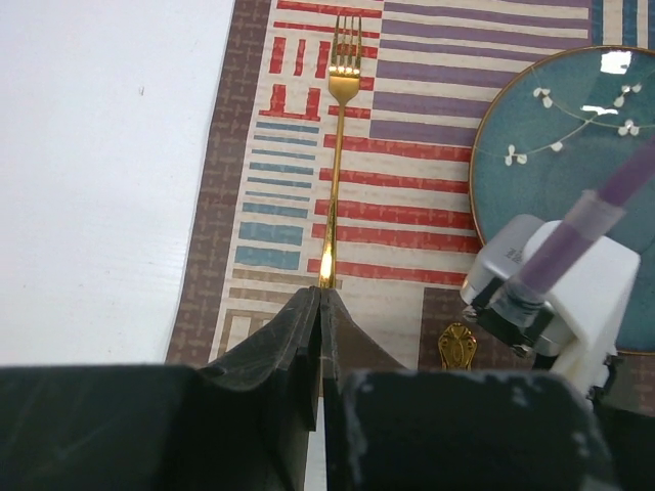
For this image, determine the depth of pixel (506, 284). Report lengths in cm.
13.7
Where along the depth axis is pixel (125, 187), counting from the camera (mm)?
292
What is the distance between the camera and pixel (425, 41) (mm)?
313
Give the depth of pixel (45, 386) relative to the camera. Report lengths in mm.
33
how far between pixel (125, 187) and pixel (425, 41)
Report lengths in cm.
25.5
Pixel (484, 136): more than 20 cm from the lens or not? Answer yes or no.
yes
